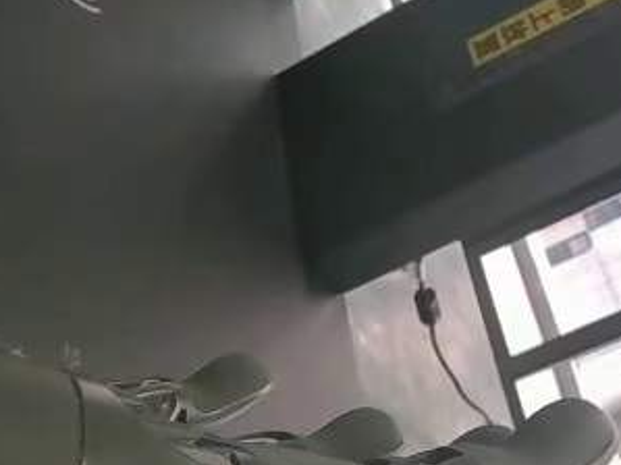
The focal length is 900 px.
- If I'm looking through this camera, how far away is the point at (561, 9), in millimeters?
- 466 mm, roughly.
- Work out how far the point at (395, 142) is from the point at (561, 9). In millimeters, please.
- Approximately 114 mm.
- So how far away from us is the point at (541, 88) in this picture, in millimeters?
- Roughly 450 mm from the viewpoint.
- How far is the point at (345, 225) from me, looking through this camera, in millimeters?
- Depth: 483 mm.
